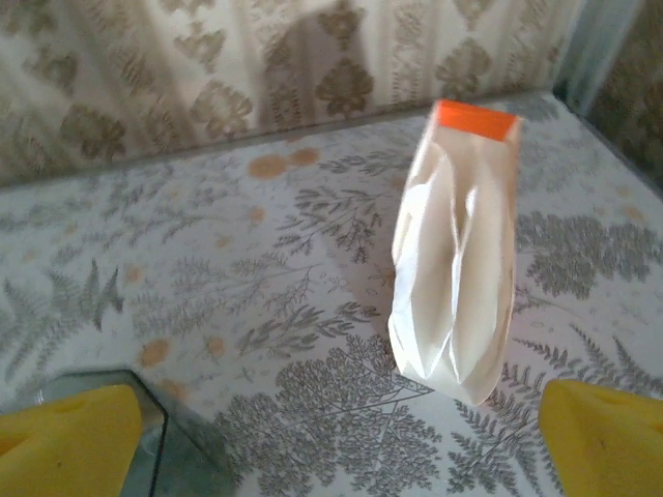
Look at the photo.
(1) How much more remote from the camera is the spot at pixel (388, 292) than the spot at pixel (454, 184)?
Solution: 9 cm
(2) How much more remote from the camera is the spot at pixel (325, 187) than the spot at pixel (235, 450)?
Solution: 14 cm
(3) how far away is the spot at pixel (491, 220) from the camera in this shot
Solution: 21 cm
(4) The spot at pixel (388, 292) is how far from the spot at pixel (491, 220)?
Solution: 12 cm
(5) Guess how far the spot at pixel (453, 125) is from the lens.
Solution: 24 cm
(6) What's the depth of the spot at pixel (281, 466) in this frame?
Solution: 24 cm
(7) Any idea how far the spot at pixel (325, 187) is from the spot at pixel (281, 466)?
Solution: 24 cm
